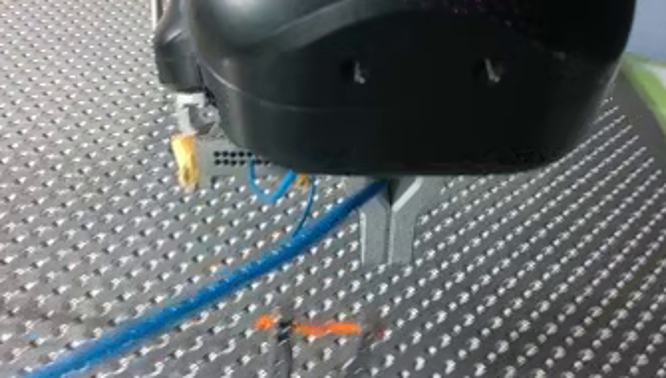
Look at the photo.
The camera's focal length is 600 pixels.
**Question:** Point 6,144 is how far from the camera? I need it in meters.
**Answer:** 0.488m.

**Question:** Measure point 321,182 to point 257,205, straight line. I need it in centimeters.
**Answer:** 6.4cm.

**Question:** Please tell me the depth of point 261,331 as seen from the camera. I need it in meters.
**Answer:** 0.385m.

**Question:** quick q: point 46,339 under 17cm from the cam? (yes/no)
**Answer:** No.

